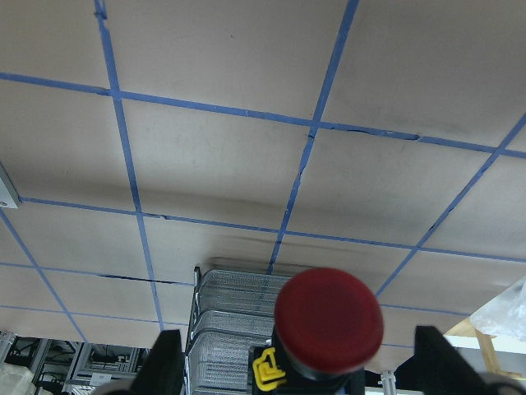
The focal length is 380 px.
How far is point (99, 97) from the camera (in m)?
0.453
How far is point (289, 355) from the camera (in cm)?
15.6
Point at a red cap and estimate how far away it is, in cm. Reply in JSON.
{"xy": [327, 313], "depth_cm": 14.3}
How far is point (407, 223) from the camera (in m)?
0.611
